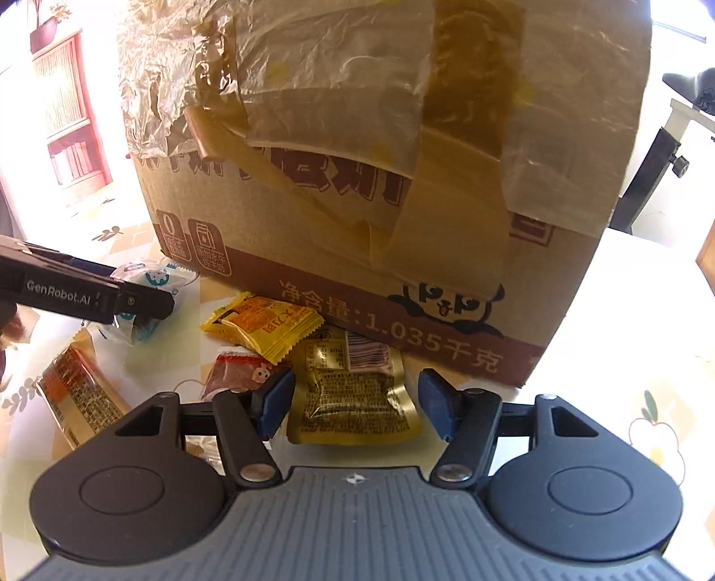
Input: In terms of distance to the camera, which is greater: the point at [456, 55] or the point at [167, 208]? Use a full sentence.
Output: Given the point at [456, 55] and the point at [167, 208], the farther one from the lens is the point at [167, 208].
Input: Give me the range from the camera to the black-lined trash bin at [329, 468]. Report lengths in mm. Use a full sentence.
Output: I don't see a black-lined trash bin.
Input: How far does the gold pouch at [353, 398] lie from the point of view of this shot? Report lengths in mm. Use a full sentence.
Output: The z-distance from the camera to the gold pouch at [353, 398] is 133 millimeters.
Input: What's the depth of the point at [179, 292] in this frame? Report lengths in mm. Use a full sentence.
Output: The distance from the camera to the point at [179, 292] comes out to 223 millimeters.
